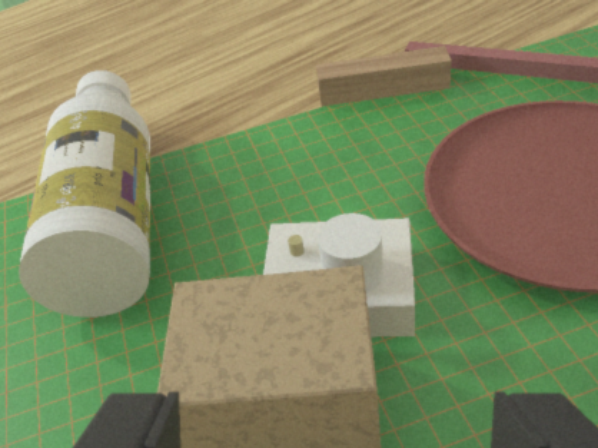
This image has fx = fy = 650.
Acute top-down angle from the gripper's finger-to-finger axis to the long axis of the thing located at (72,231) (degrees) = 81
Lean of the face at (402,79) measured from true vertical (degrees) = 0
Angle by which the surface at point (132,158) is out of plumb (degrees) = 29
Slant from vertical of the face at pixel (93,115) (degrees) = 75
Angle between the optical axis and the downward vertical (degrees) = 47
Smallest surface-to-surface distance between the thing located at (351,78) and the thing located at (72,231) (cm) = 10
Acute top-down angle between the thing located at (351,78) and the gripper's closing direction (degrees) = 3
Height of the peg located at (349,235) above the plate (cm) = 2
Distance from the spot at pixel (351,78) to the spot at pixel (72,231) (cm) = 19
